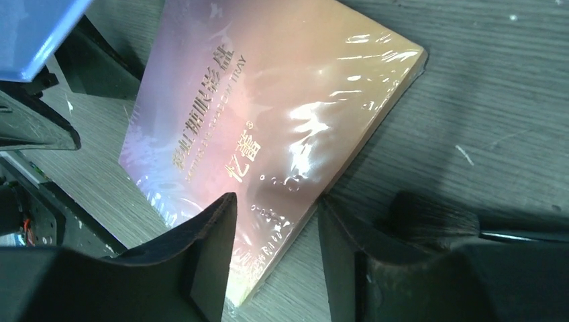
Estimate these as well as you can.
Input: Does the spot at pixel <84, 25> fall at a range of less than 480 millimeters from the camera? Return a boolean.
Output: True
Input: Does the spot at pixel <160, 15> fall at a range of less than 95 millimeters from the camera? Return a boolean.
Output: False
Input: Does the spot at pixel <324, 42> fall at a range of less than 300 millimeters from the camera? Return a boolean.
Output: True
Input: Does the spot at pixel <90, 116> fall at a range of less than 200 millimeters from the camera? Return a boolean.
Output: False
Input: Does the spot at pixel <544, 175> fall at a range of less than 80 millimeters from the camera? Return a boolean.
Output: False
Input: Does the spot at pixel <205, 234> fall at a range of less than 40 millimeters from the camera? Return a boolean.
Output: False
